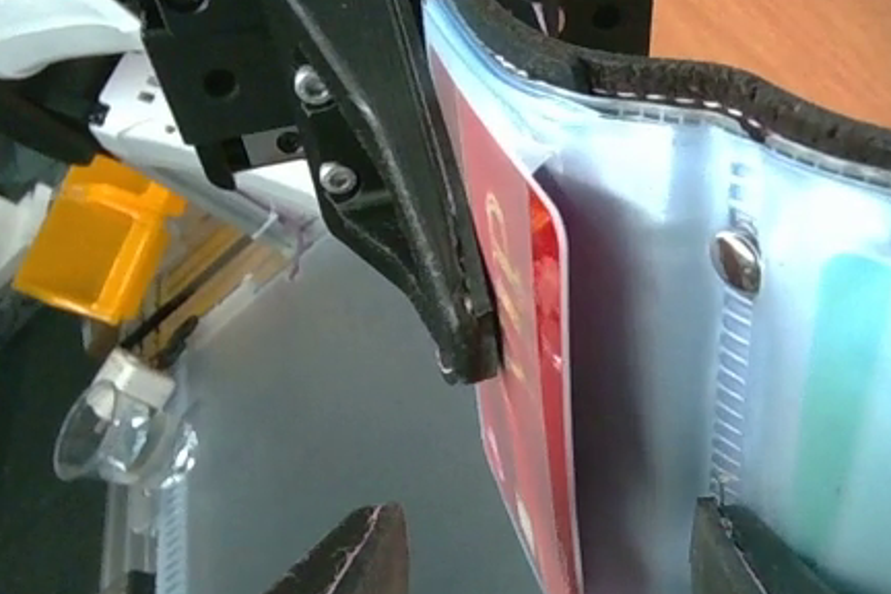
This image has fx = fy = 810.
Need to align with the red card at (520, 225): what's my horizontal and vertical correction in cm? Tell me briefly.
Shift it 0.3 centimeters left and 3.7 centimeters up.
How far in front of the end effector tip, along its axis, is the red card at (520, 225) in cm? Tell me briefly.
Around 0.9 centimeters to go.
